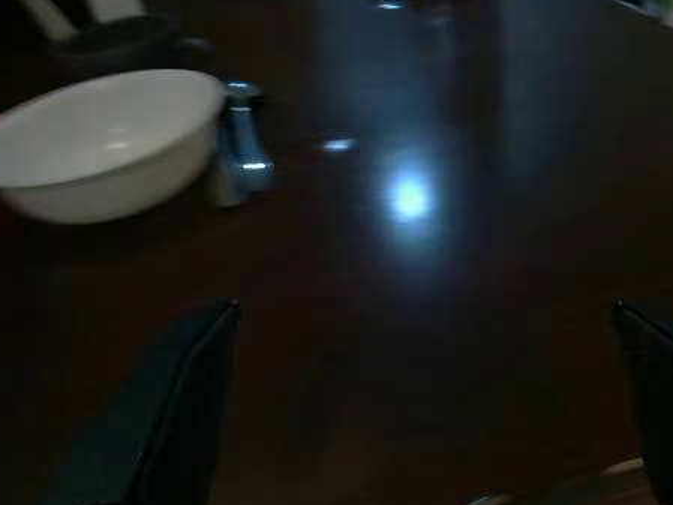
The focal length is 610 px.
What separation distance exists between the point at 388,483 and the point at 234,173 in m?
0.240

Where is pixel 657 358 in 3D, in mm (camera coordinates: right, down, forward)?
(49, 16, 91)

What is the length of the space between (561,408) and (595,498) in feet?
0.099

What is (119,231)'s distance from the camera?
0.361 metres

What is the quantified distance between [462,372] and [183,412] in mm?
160

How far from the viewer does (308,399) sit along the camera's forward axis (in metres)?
0.227

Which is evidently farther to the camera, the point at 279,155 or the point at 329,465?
the point at 279,155

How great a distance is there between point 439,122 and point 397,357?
21.3cm

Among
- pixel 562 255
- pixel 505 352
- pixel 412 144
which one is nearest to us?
pixel 505 352

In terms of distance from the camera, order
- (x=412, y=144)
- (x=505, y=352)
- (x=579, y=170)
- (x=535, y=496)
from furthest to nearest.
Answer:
1. (x=412, y=144)
2. (x=579, y=170)
3. (x=505, y=352)
4. (x=535, y=496)

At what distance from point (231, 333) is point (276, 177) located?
0.281 metres

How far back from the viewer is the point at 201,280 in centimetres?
30.6

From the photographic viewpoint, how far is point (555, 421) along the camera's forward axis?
19.8 centimetres

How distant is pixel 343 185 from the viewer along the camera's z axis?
356mm

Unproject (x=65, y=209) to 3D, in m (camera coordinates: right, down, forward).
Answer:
(-0.145, -0.023, 0.331)

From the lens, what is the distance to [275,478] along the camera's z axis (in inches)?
7.99

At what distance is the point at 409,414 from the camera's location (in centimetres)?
21.3

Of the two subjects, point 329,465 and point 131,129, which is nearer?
point 329,465

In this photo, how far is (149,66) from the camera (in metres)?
0.465

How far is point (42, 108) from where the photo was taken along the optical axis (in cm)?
42.9

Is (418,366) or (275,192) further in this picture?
(275,192)

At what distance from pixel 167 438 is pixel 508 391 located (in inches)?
6.38

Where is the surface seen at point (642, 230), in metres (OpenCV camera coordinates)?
(0.138, -0.010, 0.269)
